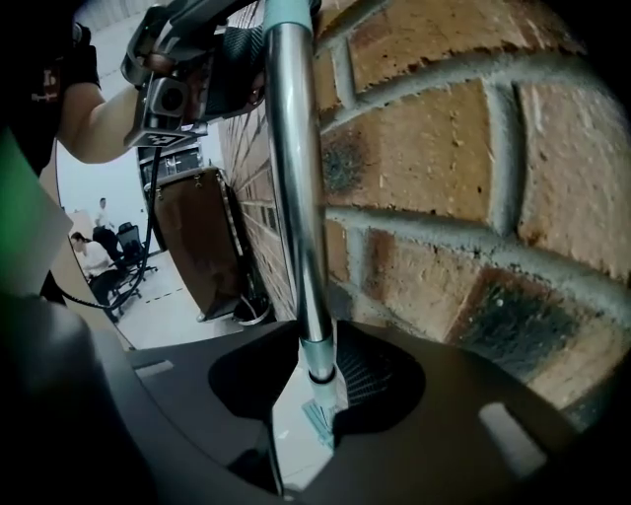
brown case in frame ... True.
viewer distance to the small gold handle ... No small gold handle in this image.
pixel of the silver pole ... <294, 178>
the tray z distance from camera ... Not found.
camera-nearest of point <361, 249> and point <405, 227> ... Point <405, 227>.
